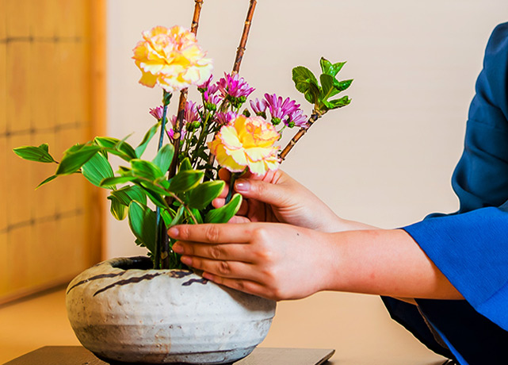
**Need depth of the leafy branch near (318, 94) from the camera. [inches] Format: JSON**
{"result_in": 44.0}

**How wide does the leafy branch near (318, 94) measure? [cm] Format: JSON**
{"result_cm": 6.7}

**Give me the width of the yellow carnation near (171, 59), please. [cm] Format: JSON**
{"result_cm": 7.8}

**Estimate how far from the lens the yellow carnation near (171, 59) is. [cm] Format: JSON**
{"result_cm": 97.3}

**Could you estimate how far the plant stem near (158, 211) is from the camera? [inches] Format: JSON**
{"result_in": 41.5}

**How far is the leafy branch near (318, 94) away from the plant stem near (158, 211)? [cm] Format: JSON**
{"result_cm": 22.2}

